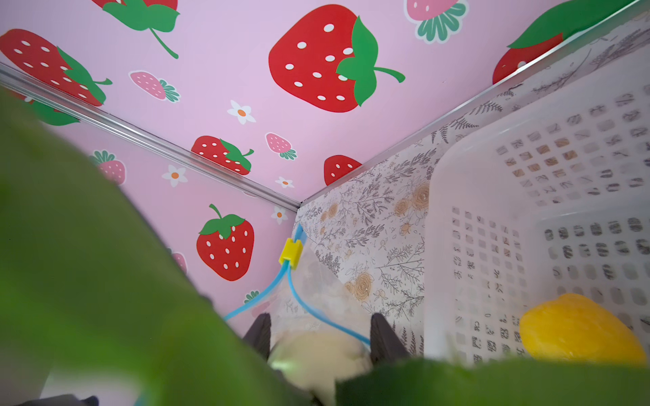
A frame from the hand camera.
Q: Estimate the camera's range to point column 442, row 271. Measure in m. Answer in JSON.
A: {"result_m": 0.178}
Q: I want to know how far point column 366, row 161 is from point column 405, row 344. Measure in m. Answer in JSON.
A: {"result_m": 0.371}
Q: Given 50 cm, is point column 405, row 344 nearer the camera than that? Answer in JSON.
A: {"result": true}
